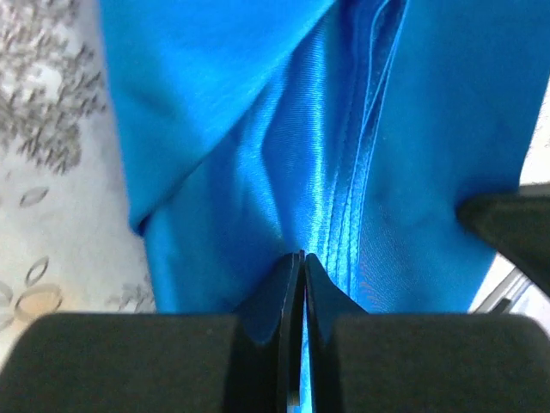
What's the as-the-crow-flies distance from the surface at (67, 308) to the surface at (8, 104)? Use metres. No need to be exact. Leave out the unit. 0.05
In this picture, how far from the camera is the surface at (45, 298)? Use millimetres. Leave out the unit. 98
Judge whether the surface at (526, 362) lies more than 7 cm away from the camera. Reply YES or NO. NO.
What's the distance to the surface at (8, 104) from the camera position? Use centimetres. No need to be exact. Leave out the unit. 8
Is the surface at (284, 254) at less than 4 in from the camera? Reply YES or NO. NO.
